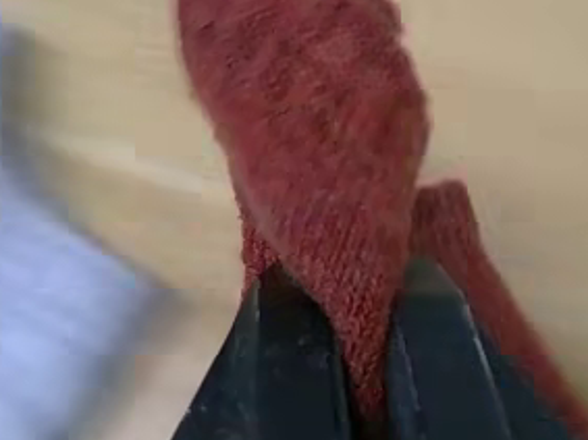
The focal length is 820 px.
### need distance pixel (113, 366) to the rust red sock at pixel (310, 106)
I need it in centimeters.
About 5.7 centimeters.

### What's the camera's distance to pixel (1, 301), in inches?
About 5.0 inches.

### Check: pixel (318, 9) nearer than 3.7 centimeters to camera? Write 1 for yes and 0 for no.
0

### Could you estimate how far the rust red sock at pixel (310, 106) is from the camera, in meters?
About 0.084 meters.

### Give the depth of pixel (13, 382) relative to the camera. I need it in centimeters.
About 12.1 centimeters.

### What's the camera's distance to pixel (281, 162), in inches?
About 3.3 inches.

